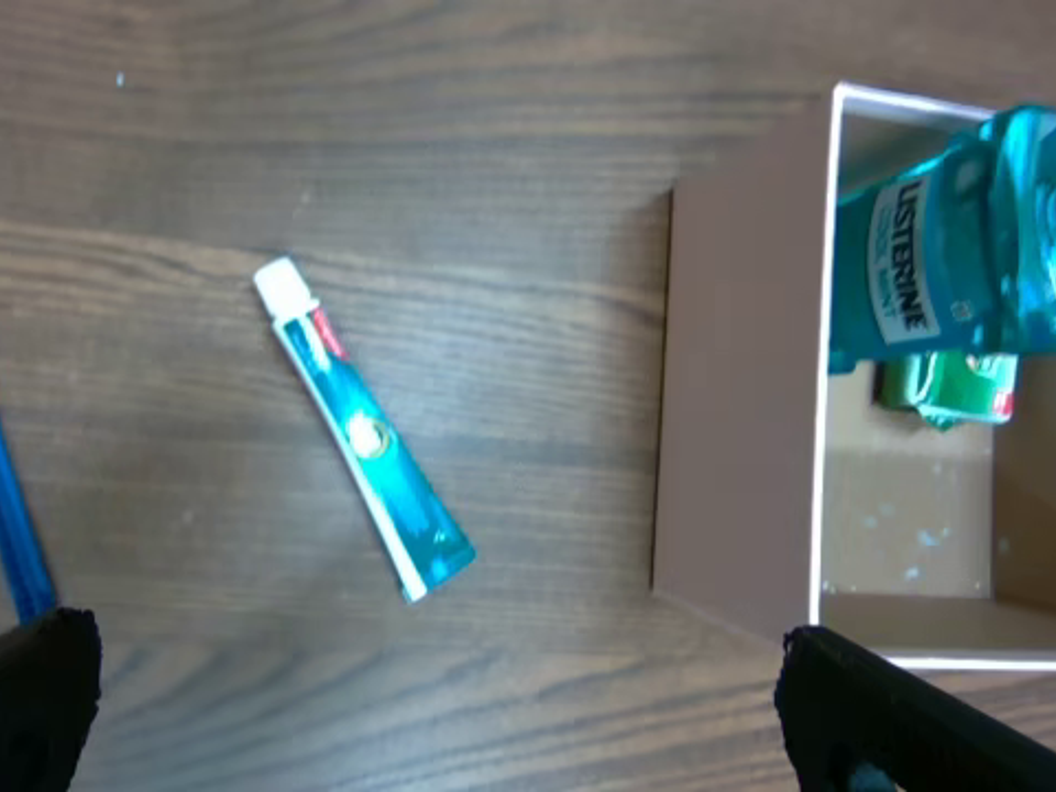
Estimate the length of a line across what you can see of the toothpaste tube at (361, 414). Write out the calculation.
Actual size ~ 14.2 cm
Edges: (285, 258), (443, 580)
Apparent size = sqrt((443 - 285)**2 + (580 - 258)**2) = 359 px
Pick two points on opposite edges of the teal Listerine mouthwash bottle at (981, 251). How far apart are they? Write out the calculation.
Actual size ~ 6.9 cm
Edges: (971, 133), (991, 352)
Apparent size = sqrt((991 - 971)**2 + (352 - 133)**2) = 220 px
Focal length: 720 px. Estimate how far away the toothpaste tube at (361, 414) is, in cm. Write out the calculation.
Distance from the camera = focal length * actual size / apparent size = 720 * 14.2 / 359 = 28.5 cm
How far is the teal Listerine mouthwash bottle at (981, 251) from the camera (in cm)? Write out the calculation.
Distance from the camera = focal length * actual size / apparent size = 720 * 6.9 / 220 = 22.6 cm
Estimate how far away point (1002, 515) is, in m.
0.345
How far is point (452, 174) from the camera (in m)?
0.308
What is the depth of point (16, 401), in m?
0.270
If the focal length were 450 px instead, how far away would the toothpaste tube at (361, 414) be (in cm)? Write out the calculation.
Distance from the camera = focal length * actual size / apparent size = 450 * 14.2 / 359 = 17.8 cm
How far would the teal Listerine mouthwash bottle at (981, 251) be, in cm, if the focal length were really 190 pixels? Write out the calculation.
Distance from the camera = focal length * actual size / apparent size = 190 * 6.9 / 220 = 6.0 cm
